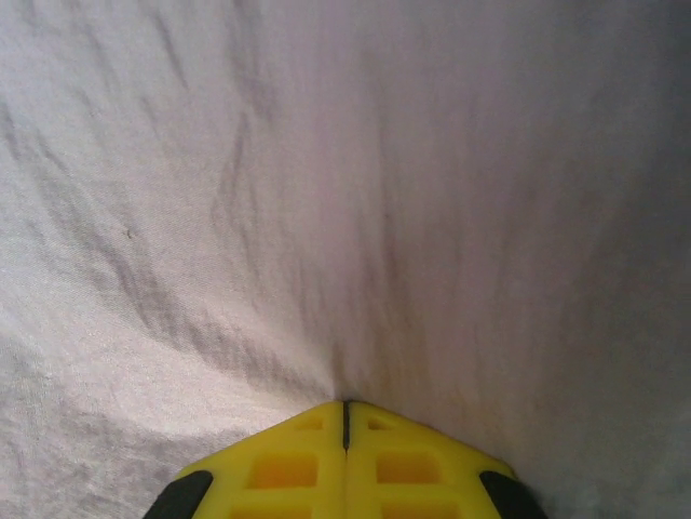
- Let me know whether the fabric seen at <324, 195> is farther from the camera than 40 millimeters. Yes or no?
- yes
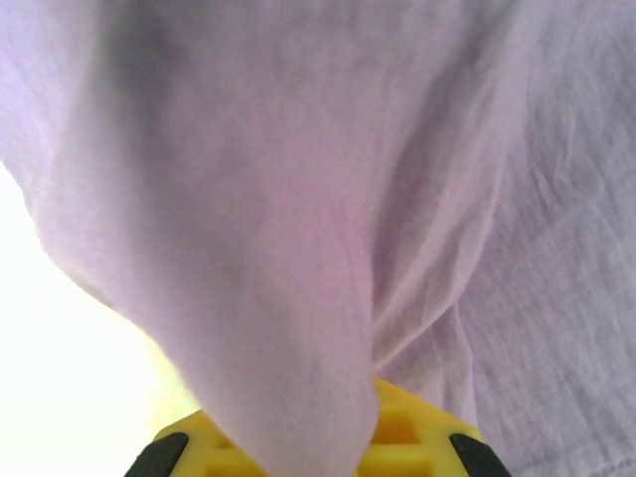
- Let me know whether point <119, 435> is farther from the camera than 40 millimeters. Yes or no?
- yes
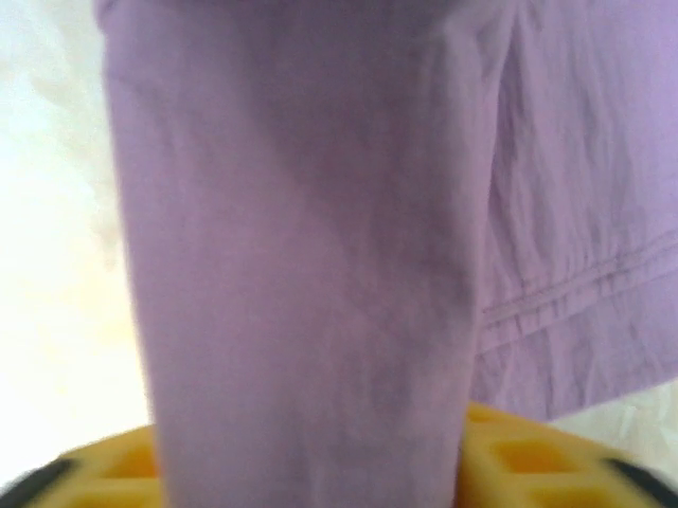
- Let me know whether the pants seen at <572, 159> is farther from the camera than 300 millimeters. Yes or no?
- no
